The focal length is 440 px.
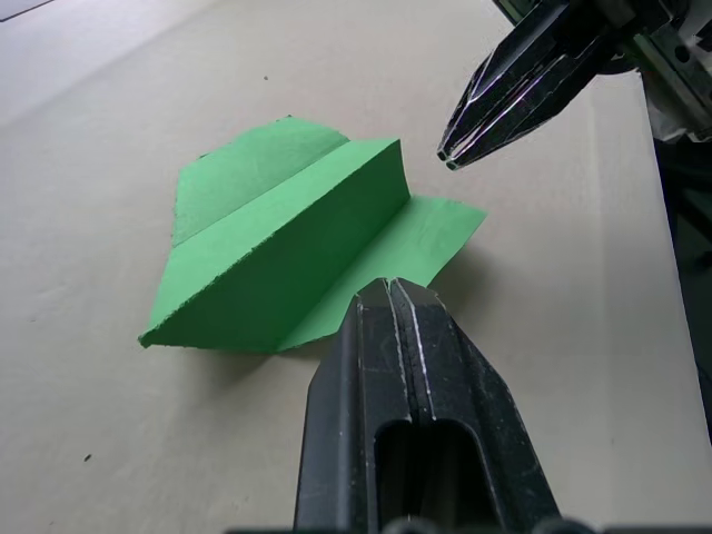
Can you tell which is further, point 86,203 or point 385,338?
point 86,203

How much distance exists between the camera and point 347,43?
0.979ft

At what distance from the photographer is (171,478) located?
13.2 centimetres

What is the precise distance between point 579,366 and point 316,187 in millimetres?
140

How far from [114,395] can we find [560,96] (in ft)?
0.58

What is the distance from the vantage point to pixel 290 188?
0.568 ft

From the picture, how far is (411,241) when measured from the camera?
0.18m

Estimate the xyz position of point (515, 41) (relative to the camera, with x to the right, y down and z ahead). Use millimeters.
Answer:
(53, -75, 144)

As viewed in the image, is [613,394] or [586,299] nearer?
[613,394]

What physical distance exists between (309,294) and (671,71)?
147 mm

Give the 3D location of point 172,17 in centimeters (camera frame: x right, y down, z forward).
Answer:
(-11.5, -15.7, 27.4)

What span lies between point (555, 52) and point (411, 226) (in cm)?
8.1

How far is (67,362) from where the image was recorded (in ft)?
0.47

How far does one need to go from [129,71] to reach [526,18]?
7.94 inches

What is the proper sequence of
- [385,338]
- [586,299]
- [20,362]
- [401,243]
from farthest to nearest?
[586,299] → [401,243] → [20,362] → [385,338]

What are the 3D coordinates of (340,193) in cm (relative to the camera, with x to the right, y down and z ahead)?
(-0.5, -2.8, 16.7)

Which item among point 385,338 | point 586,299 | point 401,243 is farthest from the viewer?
point 586,299

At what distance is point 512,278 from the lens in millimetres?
215

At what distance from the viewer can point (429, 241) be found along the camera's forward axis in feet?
0.59

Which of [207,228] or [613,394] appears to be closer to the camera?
[207,228]

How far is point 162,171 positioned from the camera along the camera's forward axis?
20.3 centimetres

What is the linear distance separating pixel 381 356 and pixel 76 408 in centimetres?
12.0

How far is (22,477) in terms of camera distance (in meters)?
0.12
